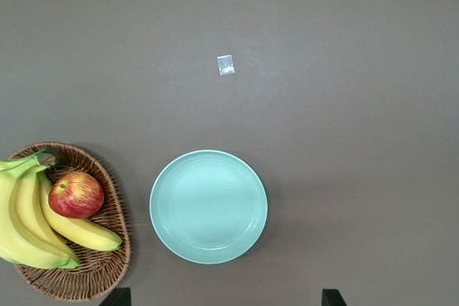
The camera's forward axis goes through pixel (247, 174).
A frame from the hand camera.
Starting at the gripper's fingertips, how far do you go along each camera axis (x forward, y left, z up) to get to the small pale scrap? Answer in inches as x, y, z. (14.4, 1.0, 9.5)
